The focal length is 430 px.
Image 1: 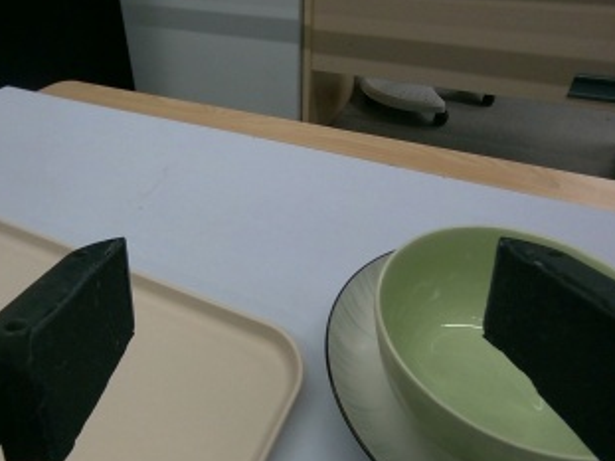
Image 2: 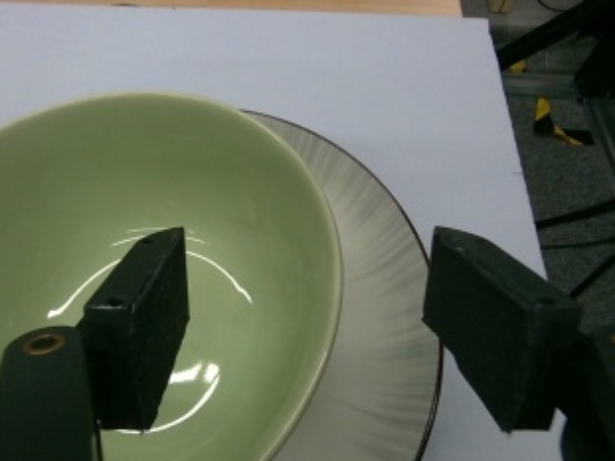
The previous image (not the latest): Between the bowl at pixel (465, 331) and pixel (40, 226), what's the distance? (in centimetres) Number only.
32.2
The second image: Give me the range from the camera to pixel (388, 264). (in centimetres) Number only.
16.1
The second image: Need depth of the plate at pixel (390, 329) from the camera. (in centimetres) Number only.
15.3
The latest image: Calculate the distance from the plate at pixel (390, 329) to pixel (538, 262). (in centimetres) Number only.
7.6
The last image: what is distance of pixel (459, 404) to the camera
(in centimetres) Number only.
15.4
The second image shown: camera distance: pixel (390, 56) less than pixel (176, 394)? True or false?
false
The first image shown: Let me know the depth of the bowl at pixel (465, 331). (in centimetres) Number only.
24.5
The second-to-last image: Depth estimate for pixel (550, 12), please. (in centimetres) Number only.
114.5
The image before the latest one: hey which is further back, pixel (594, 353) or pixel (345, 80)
pixel (345, 80)
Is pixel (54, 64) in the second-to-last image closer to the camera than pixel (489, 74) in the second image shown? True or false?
false
